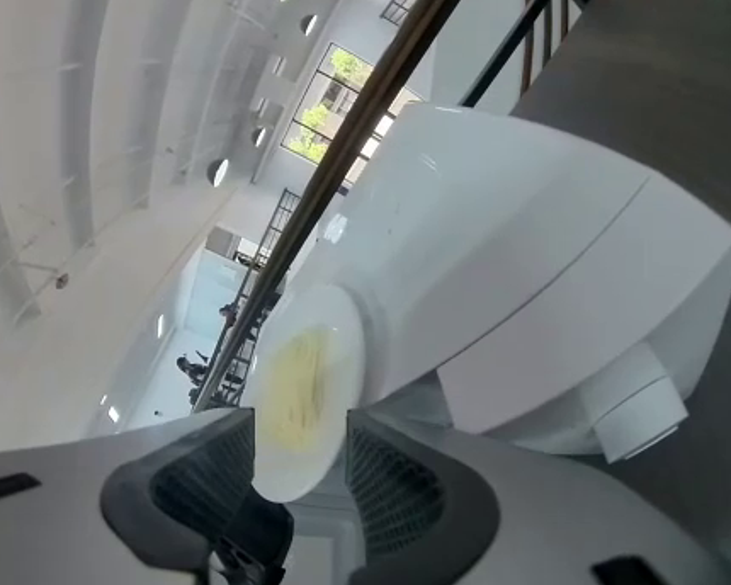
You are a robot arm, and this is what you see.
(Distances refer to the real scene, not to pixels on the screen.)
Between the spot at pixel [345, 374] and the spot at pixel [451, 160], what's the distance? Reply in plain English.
The spot at pixel [345, 374] and the spot at pixel [451, 160] are 0.5 ft apart.
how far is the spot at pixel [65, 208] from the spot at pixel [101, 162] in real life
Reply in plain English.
The 3D distance between the spot at pixel [101, 162] and the spot at pixel [65, 208] comes to 2.8 ft.
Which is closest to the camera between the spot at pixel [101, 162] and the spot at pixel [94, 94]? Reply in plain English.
Looking at the spot at pixel [101, 162] and the spot at pixel [94, 94], what sits nearer the lens is the spot at pixel [94, 94].
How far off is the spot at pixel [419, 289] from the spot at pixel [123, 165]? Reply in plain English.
Between the spot at pixel [123, 165] and the spot at pixel [419, 289], the distance is 15.9 ft.
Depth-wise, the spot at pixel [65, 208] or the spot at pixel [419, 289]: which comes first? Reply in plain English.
Of the two, the spot at pixel [65, 208] and the spot at pixel [419, 289], the one nearest the camera is the spot at pixel [419, 289].
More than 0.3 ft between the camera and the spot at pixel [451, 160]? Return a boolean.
true
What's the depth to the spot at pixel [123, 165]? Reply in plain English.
The range from the camera to the spot at pixel [123, 165] is 8.6 ft.
